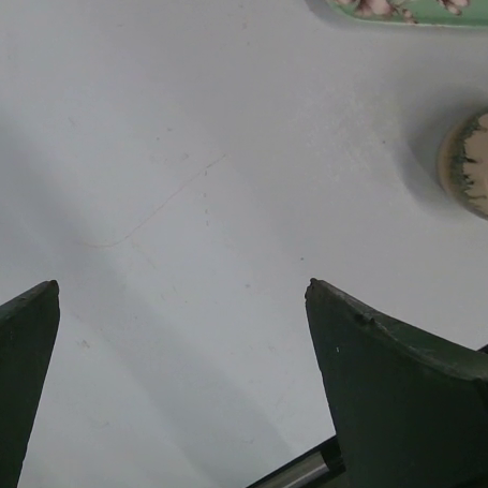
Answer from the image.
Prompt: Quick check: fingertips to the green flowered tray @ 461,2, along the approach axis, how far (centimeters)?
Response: around 28.9 cm

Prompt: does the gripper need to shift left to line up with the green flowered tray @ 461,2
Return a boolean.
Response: false

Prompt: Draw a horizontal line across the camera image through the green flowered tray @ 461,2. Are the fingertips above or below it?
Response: below

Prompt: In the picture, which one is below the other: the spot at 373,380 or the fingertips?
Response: the spot at 373,380

